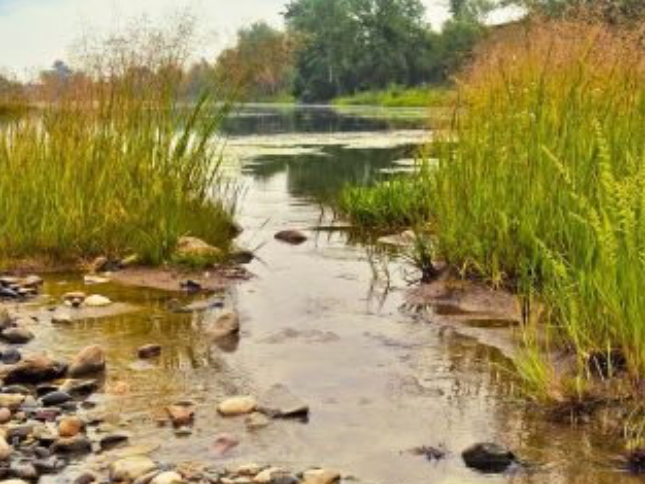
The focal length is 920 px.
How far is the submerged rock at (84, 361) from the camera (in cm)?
636.7
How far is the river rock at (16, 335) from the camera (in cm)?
721.1
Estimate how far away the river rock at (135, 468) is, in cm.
453.1
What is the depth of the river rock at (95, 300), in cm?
843.0
